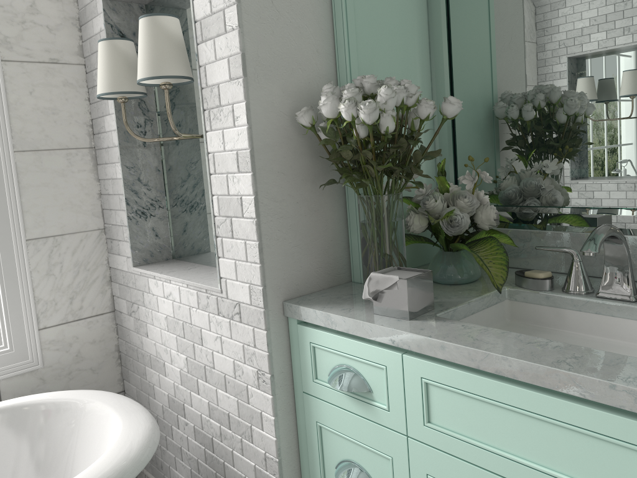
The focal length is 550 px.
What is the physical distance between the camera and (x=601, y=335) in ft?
4.76

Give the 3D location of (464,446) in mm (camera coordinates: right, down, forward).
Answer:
(325, 513, 1227)

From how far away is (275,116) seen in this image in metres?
1.62

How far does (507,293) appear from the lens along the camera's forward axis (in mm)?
1636

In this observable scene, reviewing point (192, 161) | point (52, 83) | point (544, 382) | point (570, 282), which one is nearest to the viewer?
point (544, 382)

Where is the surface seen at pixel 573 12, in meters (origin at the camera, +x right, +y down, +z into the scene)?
(0.75, -0.60, 1.62)

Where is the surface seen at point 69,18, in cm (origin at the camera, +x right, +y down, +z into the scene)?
(-107, -85, 238)

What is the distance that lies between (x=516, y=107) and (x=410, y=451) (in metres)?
1.11

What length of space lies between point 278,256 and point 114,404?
0.85 metres

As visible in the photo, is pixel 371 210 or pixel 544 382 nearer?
pixel 544 382

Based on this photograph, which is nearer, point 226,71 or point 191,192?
point 226,71

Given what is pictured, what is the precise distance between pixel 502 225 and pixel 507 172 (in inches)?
7.2

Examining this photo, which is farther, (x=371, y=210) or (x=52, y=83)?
(x=52, y=83)

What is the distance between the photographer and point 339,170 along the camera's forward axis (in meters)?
1.56

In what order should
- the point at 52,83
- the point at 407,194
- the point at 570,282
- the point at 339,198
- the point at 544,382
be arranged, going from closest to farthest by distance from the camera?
the point at 544,382 → the point at 570,282 → the point at 339,198 → the point at 407,194 → the point at 52,83

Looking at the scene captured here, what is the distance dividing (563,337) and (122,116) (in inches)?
66.4

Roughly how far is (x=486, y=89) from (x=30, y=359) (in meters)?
2.10

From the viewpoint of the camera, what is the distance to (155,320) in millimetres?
2212

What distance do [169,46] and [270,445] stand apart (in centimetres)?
128

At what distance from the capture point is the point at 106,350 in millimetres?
2530

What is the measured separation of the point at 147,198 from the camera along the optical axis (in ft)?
7.68

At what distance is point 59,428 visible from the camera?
200cm

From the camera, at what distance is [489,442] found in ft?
3.88
